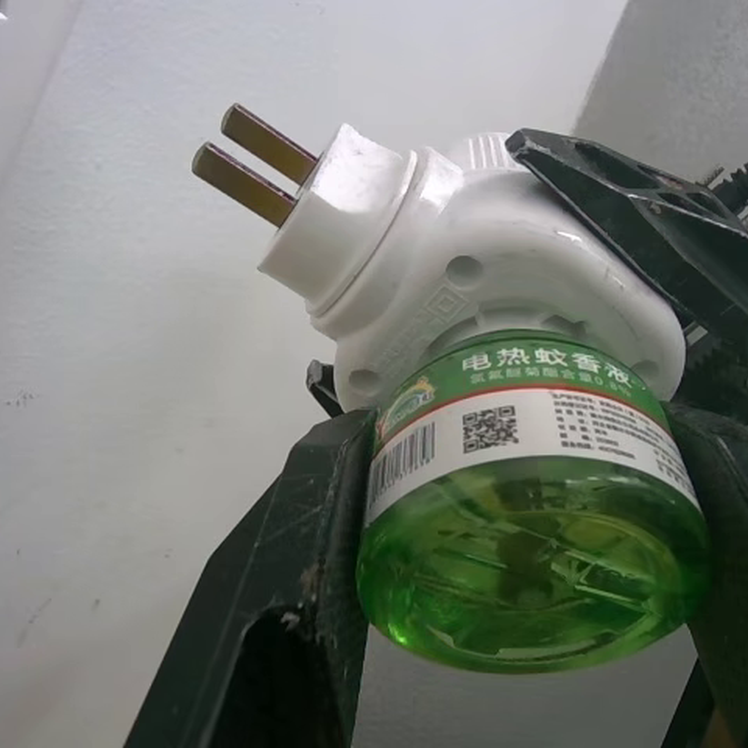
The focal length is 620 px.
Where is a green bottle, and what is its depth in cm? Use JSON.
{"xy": [533, 513], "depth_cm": 6.4}
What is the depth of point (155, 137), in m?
0.218
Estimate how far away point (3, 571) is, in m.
0.224
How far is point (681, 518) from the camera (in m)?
0.067
